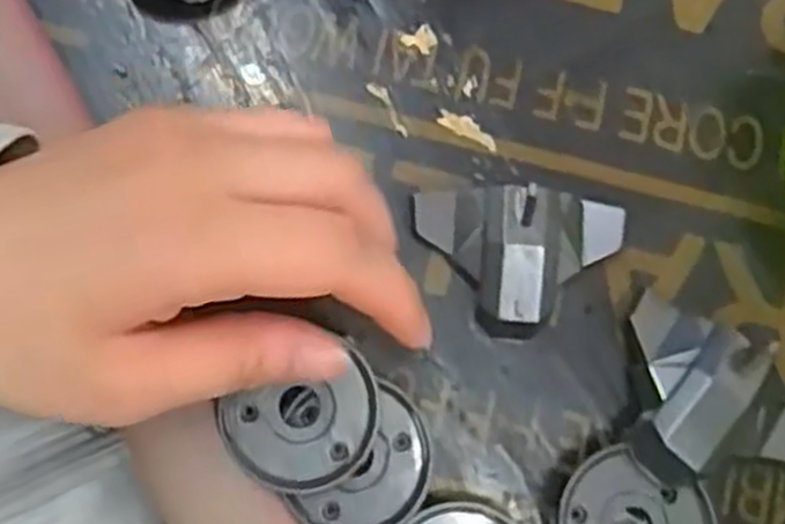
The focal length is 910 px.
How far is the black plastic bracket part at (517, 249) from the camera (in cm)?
25.5
